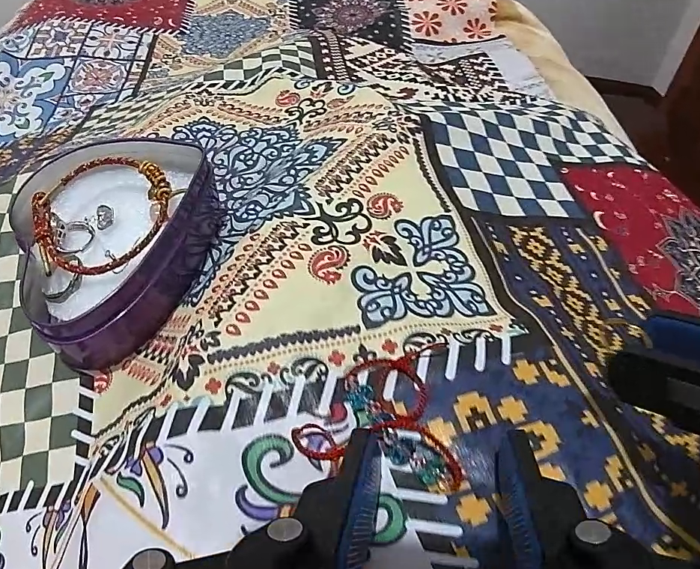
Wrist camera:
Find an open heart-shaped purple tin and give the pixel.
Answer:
(141, 304)
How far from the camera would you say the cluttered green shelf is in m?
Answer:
I'd need a view that shows the cluttered green shelf, and this one doesn't.
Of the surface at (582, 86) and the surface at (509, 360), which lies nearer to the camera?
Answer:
The surface at (509, 360).
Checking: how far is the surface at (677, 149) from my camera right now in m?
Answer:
1.488 metres.
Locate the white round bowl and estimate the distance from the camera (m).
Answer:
This photo doesn't show any white round bowl.
